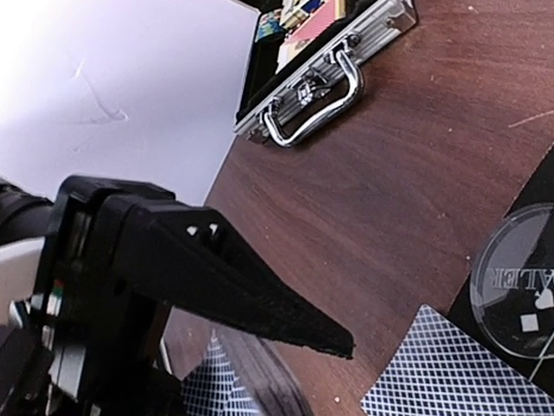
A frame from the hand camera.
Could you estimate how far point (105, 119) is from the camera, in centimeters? 48.2 centimeters
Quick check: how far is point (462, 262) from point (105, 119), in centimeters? 45.8 centimeters
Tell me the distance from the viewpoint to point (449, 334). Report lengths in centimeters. 15.8 centimeters
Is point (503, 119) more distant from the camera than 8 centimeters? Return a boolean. true
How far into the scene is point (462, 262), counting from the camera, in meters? 0.172 meters
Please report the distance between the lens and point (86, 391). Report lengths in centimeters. 11.5 centimeters
